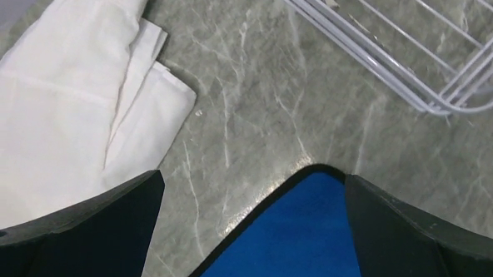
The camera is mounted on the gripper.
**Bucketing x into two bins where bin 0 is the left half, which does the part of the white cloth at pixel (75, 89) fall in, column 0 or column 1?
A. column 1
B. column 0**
B

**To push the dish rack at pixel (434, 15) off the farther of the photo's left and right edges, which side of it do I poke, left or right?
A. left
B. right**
B

